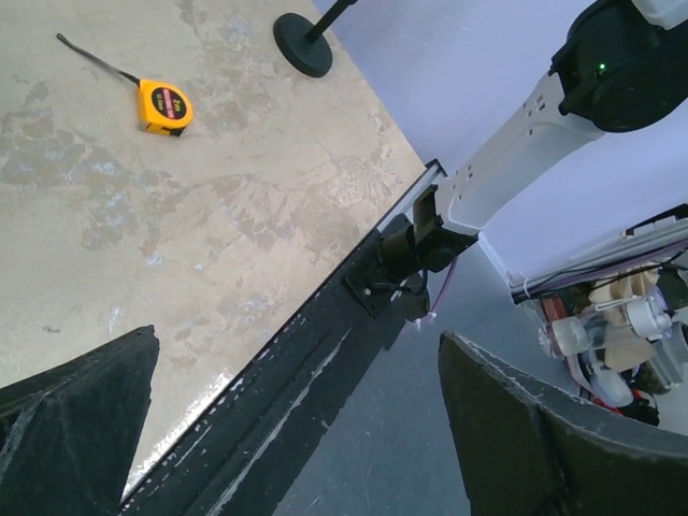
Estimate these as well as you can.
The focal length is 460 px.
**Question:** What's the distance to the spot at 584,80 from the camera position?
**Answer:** approx. 37.4 cm

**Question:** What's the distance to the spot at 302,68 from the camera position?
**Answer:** approx. 70.6 cm

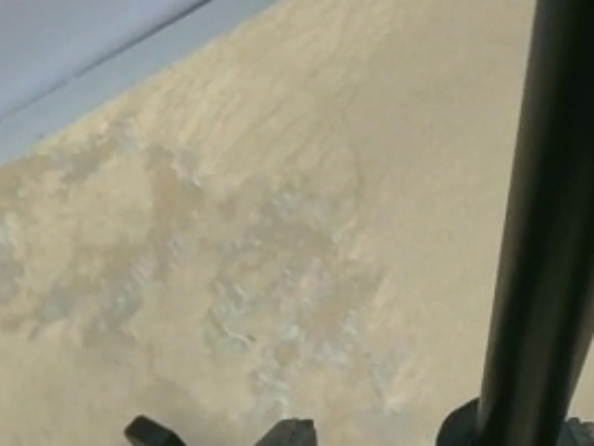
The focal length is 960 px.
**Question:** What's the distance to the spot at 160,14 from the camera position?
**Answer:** approx. 41.2 cm

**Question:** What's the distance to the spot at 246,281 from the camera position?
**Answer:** approx. 32.4 cm

